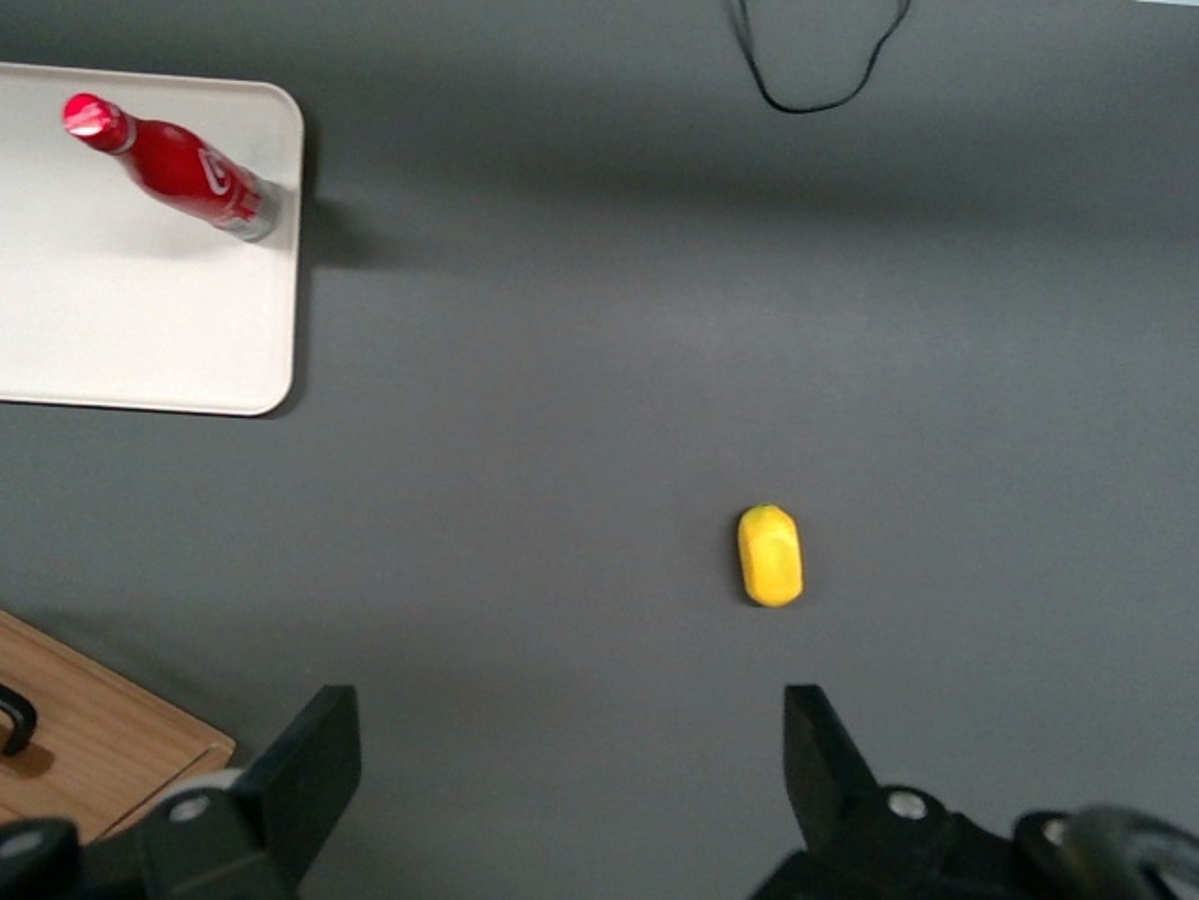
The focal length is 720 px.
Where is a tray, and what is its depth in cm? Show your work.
Pixel: (133, 299)
Edge pixels: (138, 407), (153, 75)
Span in pixels = √((153 − 138)² + (407 − 75)²) = 332 px
Real span ≈ 27.0 cm
Distance = focal length × real span / span in pixels = 720 × 27.0 / 332 = 58.6 cm
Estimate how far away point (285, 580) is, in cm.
60.3
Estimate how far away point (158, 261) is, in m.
0.59
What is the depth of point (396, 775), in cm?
61.3
